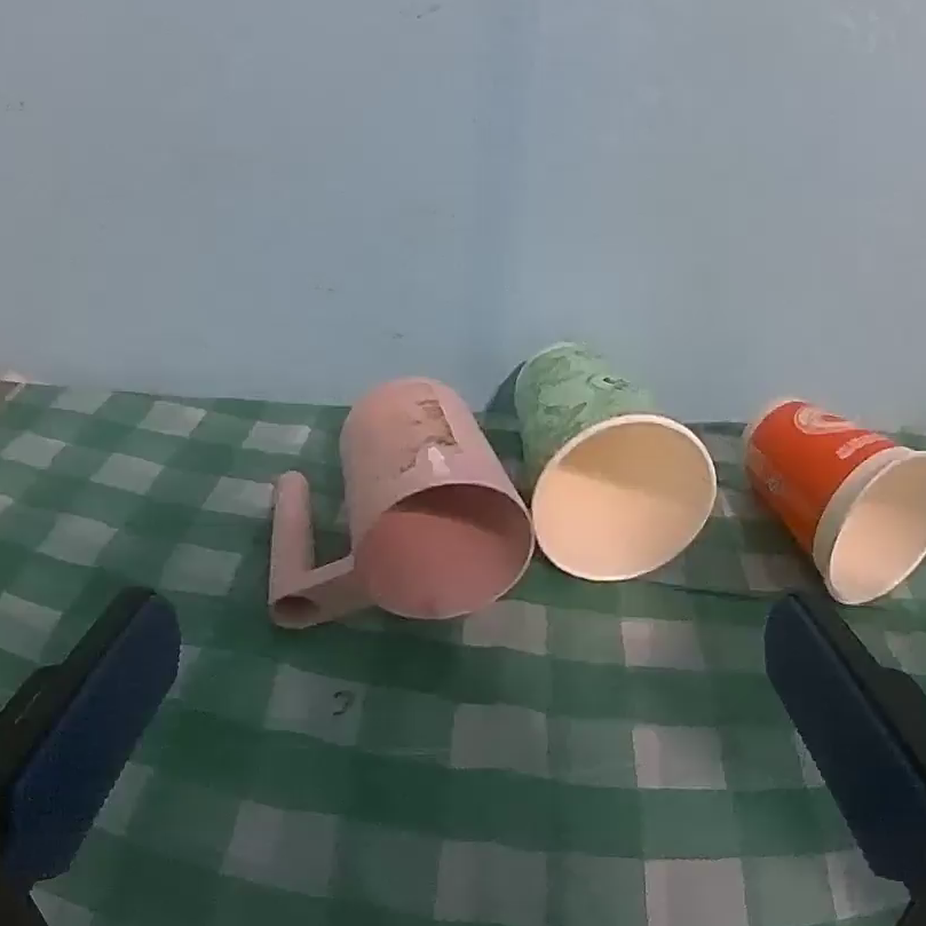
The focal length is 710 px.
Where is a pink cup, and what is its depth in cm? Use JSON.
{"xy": [437, 520], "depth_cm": 32.1}
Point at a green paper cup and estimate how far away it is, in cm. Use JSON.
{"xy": [622, 483], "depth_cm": 35.3}
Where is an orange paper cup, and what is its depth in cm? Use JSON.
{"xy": [870, 524], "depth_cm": 33.1}
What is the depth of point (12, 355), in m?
0.423
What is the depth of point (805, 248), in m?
0.403
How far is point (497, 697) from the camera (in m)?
0.256
